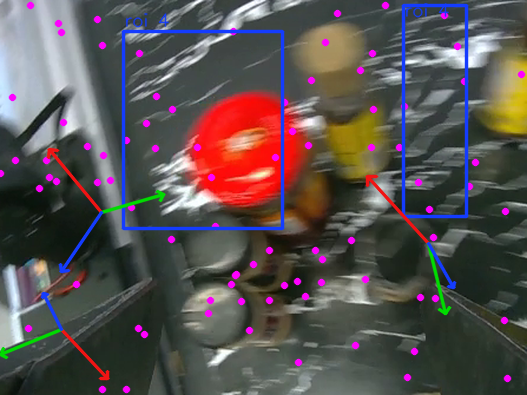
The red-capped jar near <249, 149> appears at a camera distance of 252 millimetres.
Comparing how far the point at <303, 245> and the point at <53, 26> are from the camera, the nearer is the point at <303, 245>.
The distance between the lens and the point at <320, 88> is 251 millimetres.
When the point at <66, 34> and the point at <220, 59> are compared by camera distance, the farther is the point at <66, 34>.
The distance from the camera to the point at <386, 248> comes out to 347 millimetres.
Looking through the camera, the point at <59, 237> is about 367 millimetres away.
